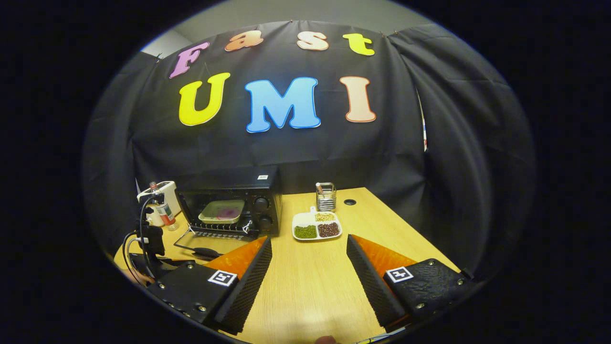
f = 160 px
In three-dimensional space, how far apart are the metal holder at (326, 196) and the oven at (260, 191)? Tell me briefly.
They're about 27.9 centimetres apart.
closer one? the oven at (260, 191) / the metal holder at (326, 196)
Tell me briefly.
The oven is closest.
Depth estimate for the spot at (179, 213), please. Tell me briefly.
50.7 centimetres.
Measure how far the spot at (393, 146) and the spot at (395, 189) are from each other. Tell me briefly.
~27.9 centimetres
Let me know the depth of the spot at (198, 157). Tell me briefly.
65.3 centimetres.
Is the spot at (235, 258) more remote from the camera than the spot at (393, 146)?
No
